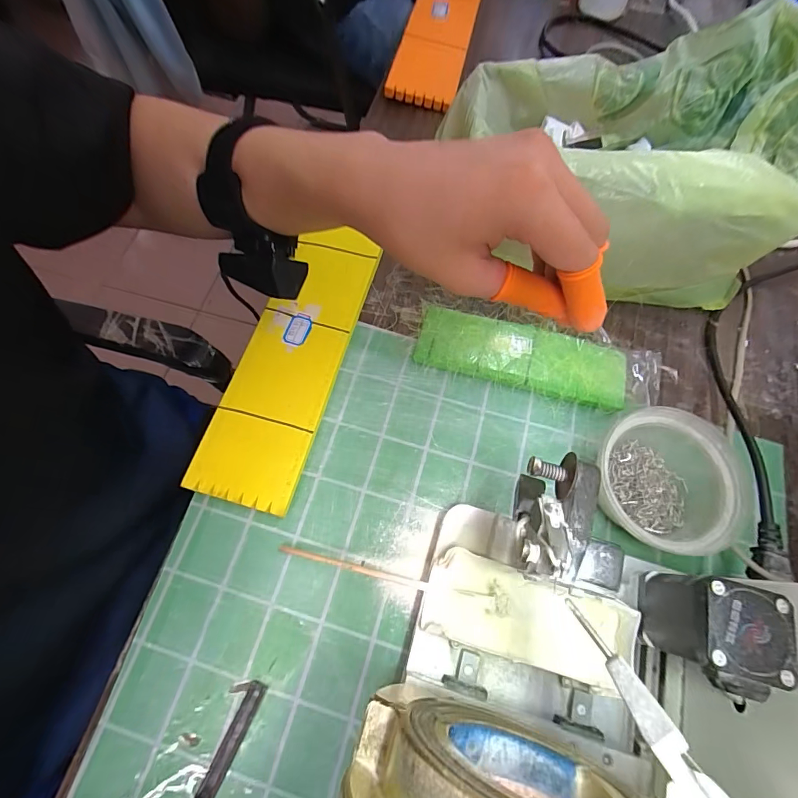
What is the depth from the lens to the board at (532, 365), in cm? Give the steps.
Opposite edges: (418, 331), (626, 382)
Real span across the view ≈ 19.0 cm
Apparent span = √((626 − 418)² + (382 − 331)²) = 214 px
Focal length ≈ 400 px
Depth = focal length × real span / apparent span = 400 × 19.0 / 214 = 35.5 cm
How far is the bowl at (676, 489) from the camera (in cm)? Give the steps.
Opposite edges: (599, 484), (749, 484)
Real span across the view ≈ 11.3 cm
Apparent span = 749 − 599 = 150 px
Depth = focal length × real span / apparent span = 400 × 11.3 / 150 = 30.1 cm
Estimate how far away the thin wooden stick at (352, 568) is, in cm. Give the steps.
Opposite edges: (280, 546), (427, 585)
Real span across the view ≈ 10.9 cm
Apparent span = √((427 − 280)² + (585 − 546)²) = 152 px
Depth = focal length × real span / apparent span = 400 × 10.9 / 152 = 28.7 cm
